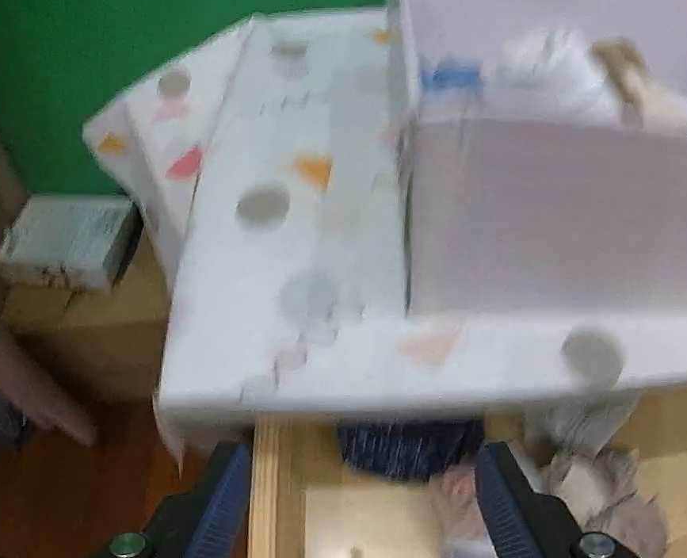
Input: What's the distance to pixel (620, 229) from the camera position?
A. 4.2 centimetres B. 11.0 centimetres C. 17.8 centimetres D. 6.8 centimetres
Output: C
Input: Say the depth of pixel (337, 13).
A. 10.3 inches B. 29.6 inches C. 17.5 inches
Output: C
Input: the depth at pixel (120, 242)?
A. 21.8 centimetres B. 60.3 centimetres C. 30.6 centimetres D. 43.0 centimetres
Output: B
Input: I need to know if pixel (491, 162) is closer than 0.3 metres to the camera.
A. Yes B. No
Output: A
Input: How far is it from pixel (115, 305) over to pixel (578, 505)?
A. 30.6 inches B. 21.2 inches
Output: B
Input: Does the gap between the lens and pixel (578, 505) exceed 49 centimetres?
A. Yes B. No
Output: B
